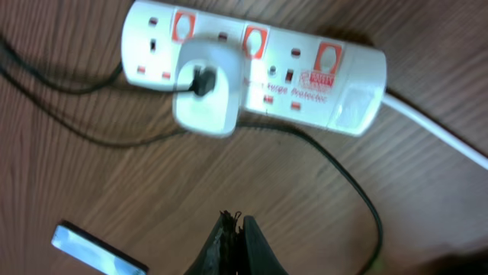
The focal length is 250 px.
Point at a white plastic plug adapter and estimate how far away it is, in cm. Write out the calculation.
Pixel: (207, 107)
Endpoints: (200, 132), (217, 39)
Span in pixels = √((217 − 200)² + (132 − 39)²) = 95 px
Actual span ≈ 6.8 cm
Distance = focal length × actual span / span in pixels = 250 × 6.8 / 95 = 17.9 cm
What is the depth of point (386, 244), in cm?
28.5
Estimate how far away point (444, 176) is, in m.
0.23
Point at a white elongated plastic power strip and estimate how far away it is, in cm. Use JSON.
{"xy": [351, 76], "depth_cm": 18.3}
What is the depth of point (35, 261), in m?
0.46
